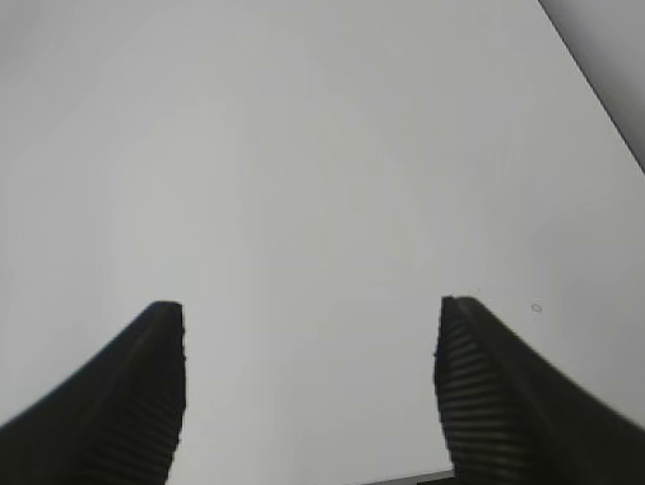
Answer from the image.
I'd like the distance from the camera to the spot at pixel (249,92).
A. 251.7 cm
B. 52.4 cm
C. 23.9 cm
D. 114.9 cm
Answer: B.
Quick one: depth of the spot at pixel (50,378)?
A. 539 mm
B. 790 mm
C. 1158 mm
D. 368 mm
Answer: D.
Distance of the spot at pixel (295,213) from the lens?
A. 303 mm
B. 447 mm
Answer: B.
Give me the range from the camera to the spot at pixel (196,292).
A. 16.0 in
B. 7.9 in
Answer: A.
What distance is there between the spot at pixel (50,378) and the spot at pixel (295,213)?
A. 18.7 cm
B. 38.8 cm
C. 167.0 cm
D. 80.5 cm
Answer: A.
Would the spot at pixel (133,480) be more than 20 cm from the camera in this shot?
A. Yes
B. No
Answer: B.
